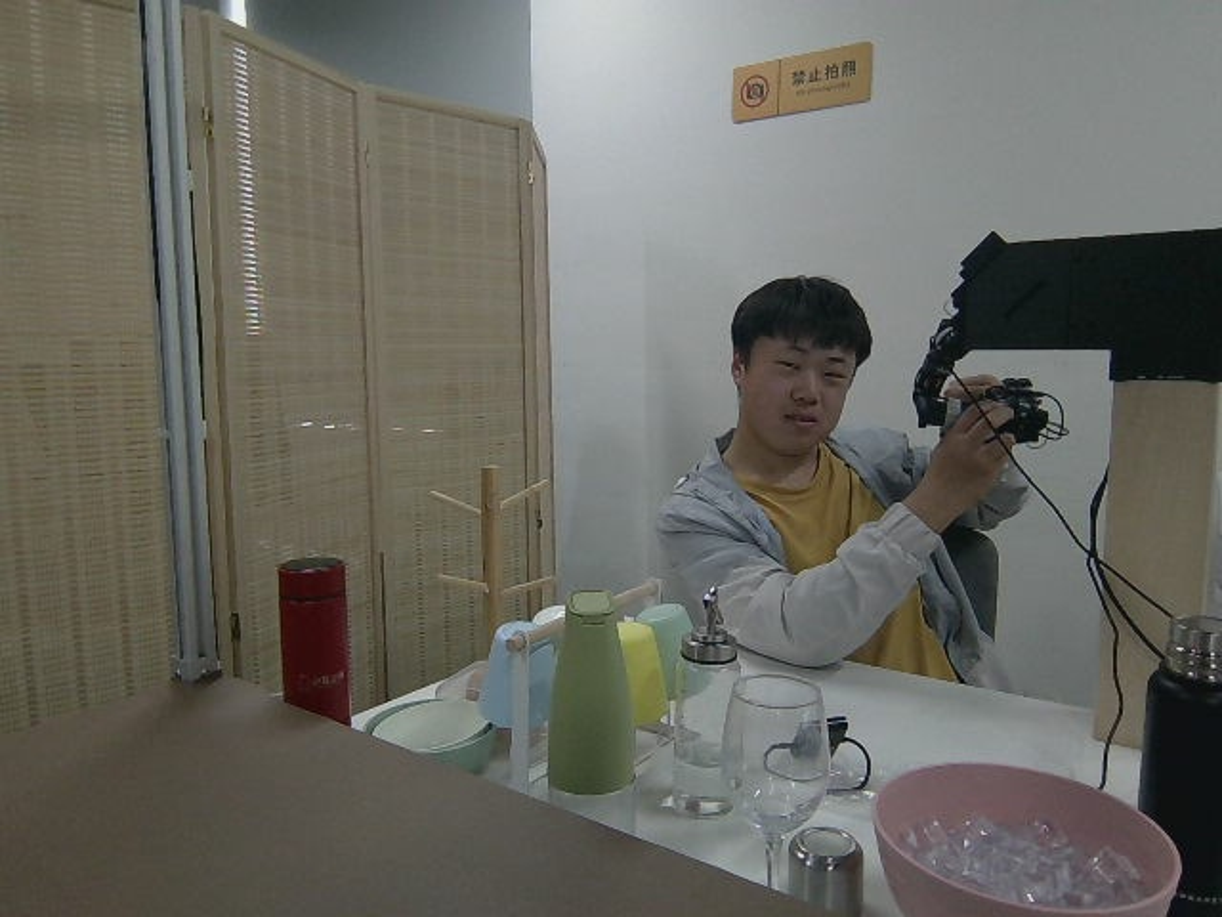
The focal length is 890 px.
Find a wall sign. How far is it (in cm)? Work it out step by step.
Pixel: (829, 77)
Edges: (734, 94), (872, 70)
Size in the image = sqrt((872 - 734)^2 + (94 - 70)^2) = 140 px
Physical size: about 38.3 cm
Distance from the camera = focal length * physical size / size in the image = 890 * 38.3 / 140 = 243.5 cm
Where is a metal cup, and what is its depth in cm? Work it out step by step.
Pixel: (825, 854)
Edges: (789, 872), (862, 872)
Size in the image = 862 - 789 = 73 px
Physical size: about 5.3 cm
Distance from the camera = focal length * physical size / size in the image = 890 * 5.3 / 73 = 64.6 cm
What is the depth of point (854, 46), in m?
2.318
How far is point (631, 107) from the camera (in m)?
2.702
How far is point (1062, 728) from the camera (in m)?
1.005
